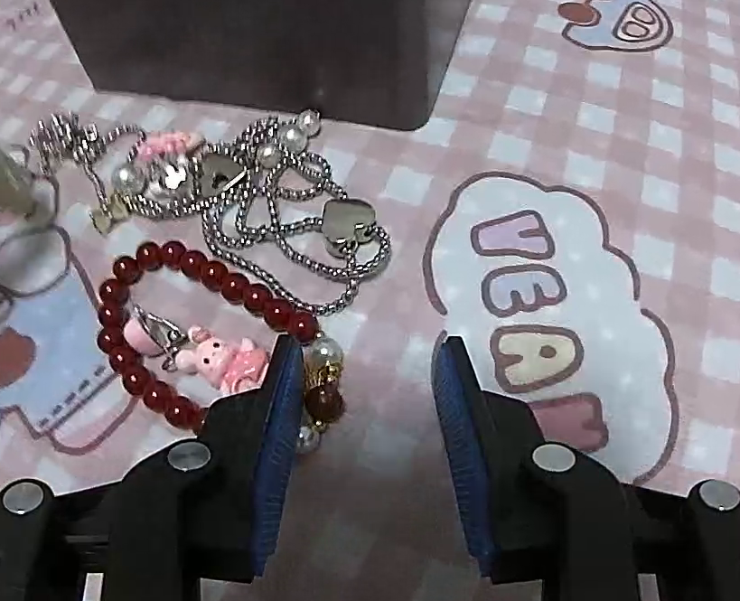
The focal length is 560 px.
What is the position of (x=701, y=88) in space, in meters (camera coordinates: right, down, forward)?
(0.121, -0.072, 0.166)

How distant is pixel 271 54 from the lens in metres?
0.154

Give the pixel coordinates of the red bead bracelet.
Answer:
(192, 267)

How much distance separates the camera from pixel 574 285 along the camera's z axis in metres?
0.136

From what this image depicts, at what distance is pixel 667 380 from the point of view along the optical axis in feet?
0.396

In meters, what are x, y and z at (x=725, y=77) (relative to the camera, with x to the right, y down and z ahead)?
(0.136, -0.079, 0.168)

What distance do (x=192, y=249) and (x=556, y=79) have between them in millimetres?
131

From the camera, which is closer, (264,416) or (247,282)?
(264,416)

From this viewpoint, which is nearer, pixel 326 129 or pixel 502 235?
pixel 502 235

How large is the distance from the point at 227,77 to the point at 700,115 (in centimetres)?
16.2

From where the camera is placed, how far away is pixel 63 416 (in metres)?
0.130

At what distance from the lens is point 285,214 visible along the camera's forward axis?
0.511ft

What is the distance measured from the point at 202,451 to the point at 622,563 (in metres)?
0.061

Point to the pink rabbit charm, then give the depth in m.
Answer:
[224, 356], 0.135 m

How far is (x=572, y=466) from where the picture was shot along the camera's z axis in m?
0.078

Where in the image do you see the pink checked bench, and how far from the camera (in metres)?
(685, 133), 0.157 metres

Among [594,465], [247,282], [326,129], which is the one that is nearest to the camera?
[594,465]

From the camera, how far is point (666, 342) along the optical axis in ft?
0.412

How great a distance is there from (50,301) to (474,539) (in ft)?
0.443

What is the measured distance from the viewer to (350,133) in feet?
0.553
